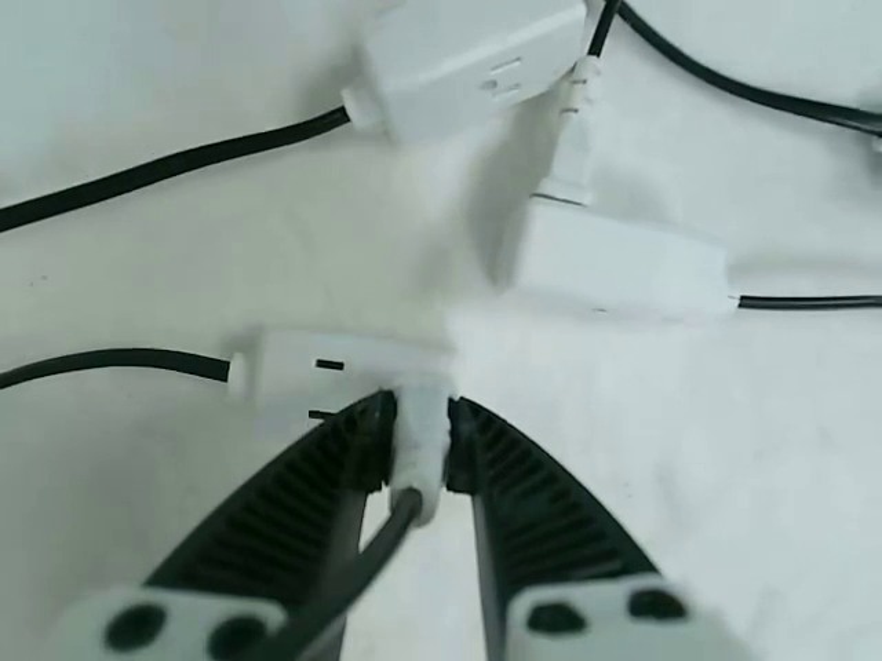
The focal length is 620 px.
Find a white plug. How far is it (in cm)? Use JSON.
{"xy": [445, 62], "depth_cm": 13.6}
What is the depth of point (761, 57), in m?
0.158
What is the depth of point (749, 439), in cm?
16.6
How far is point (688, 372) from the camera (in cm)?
16.5
